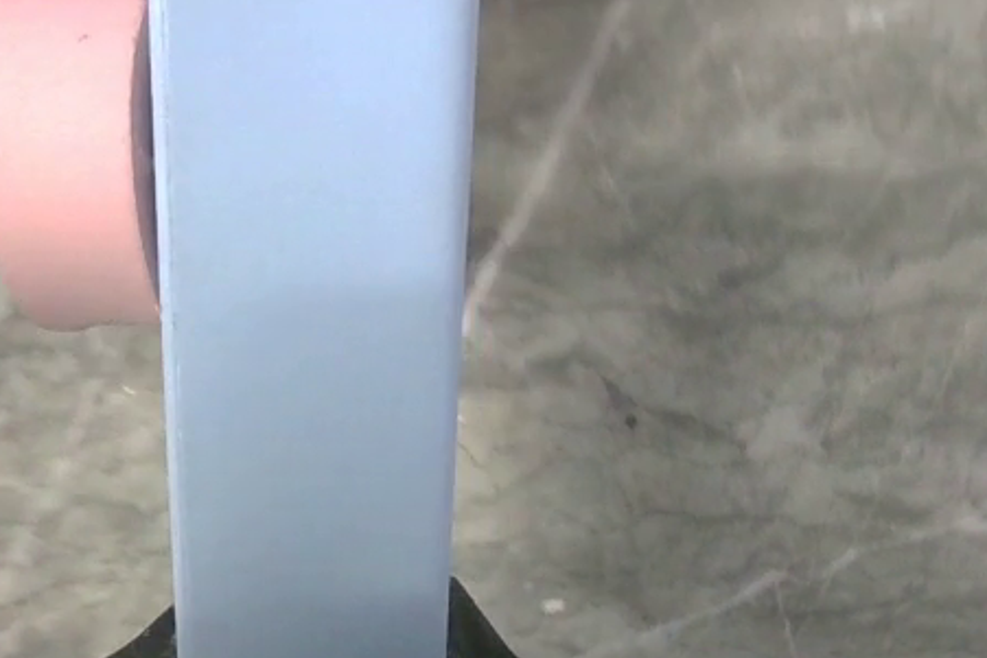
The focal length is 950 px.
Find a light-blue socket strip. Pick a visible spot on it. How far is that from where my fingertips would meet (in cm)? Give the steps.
Where the fingertips would meet: at (332, 591), depth ≈ 14.9 cm
Light-blue socket strip: at (309, 44), depth ≈ 7.9 cm
Ahead = object depth - fingertip depth = 7.9 - 14.9 = -7.0 cm
Right of the fingertips ≈ 0.1 cm
Down from the fingertips ≈ -5.4 cm
Straight-line distance = √(ahead² + right² + down²) = √((-7.0)² + 0.1² + (-5.4)²) = 8.8 cm
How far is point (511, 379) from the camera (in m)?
0.21
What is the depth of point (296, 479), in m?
0.09
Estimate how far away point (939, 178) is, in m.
0.18
